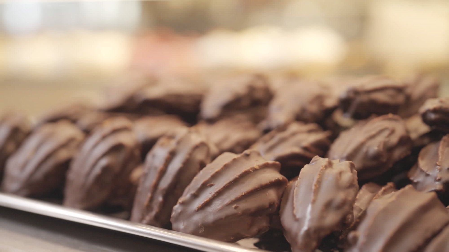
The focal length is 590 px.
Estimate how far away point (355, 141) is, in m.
0.324
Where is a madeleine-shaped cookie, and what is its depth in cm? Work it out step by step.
Location: (230, 197)
Edges: (172, 227), (279, 173)
Span in pixels = √((279 - 172)² + (227 - 173)²) = 120 px
Actual span ≈ 6.0 cm
Depth = focal length × actual span / span in pixels = 590 × 6.0 / 120 = 29.5 cm
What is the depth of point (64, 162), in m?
0.387
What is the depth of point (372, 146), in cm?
31.6
